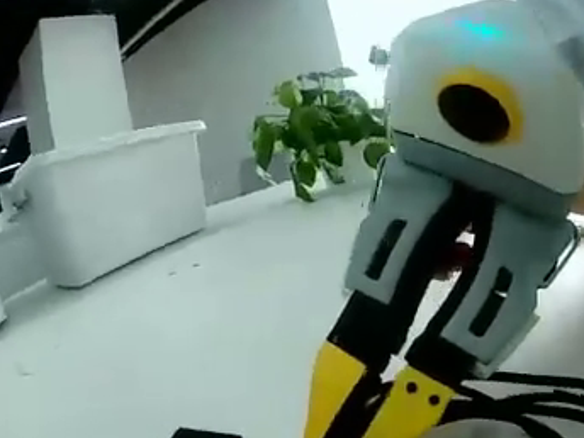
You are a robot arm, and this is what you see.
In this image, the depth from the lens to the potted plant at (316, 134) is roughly 797 millimetres.
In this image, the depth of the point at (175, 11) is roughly 3135 millimetres.
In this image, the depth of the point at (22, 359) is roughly 289 millimetres.
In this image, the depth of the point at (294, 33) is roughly 2536 millimetres.
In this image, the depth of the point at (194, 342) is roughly 257 millimetres.
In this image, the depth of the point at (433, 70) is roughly 90 millimetres.
